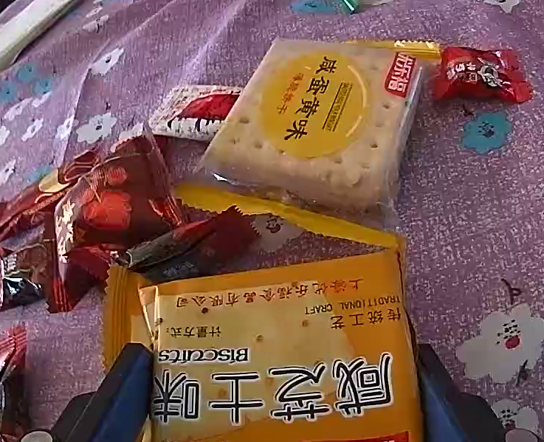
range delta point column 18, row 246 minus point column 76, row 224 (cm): 5.3
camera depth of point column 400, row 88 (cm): 16.0
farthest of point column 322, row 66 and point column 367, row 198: point column 322, row 66
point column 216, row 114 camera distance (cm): 19.6
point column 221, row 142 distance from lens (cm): 16.5
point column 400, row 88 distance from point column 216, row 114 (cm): 8.0
